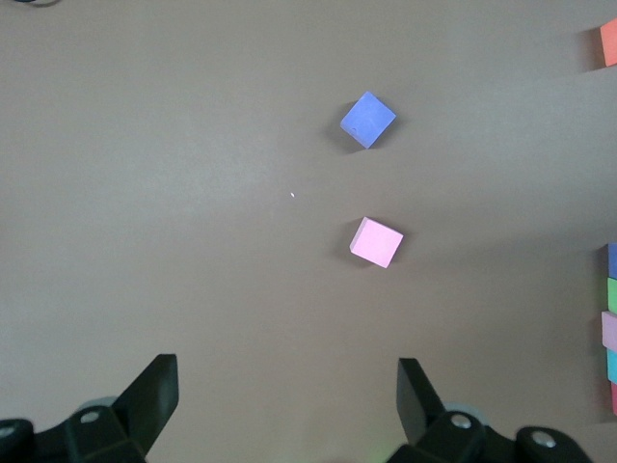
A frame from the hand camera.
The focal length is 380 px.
> From this photo, how wide is the pink block at x=376, y=241 in cm? Format: JSON
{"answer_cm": 6.7}
> Edge to edge, how wide is the light blue block at x=369, y=118 in cm? Format: JSON
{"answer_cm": 6.0}
> what is distance of the light blue block at x=369, y=118 to the camera
Report lengths in cm. Format: JSON
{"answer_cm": 56.7}
